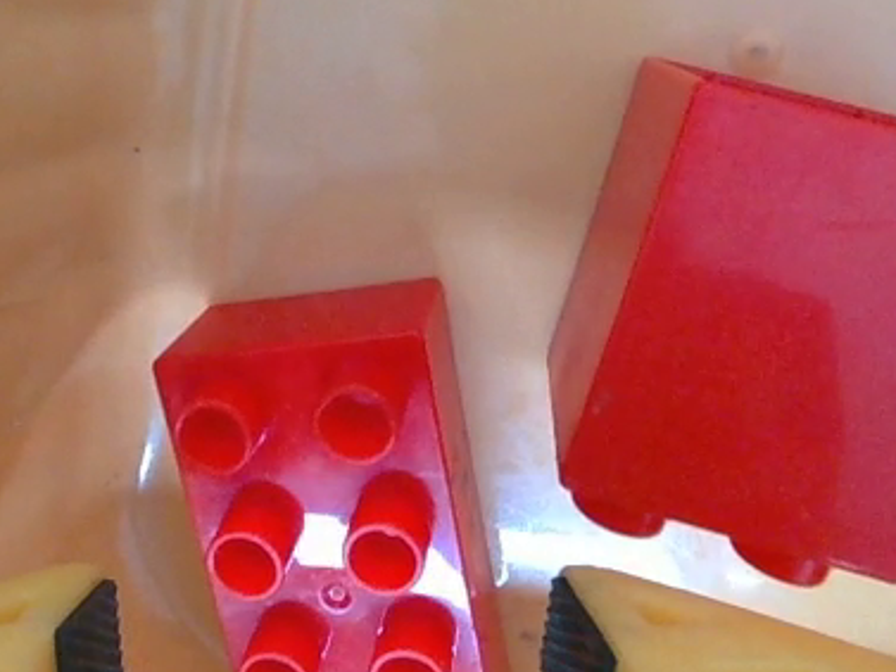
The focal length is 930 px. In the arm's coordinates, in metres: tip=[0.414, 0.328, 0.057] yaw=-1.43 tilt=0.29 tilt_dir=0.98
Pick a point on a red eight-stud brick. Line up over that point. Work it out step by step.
Red eight-stud brick: pixel (331, 506)
Going straight down, the gripper lands at: (349, 557)
Error right in the picture ≈ -0.002 m
Error up in the picture ≈ 0.004 m
Picture right, in the arm's axes = (cos(yaw), sin(yaw)) = (cos(-1.43), sin(-1.43)) = (0.140, -0.990)
Picture up, in the arm's axes = (-sin(yaw), cos(yaw)) = (0.990, 0.140)
Move = error right · picture right + error up · picture up = -0.002 · (0.140, -0.990) + 0.004 · (0.990, 0.140) = (0.004, 0.003) m
Goal = tip + move = (0.414, 0.328) + (0.004, 0.003) = (0.418, 0.331) m
Distance to move = √(0.004² + 0.003²) = 0.005 m
Already lined up (within 0.02 m)? 0.005 < 0.02, so yes
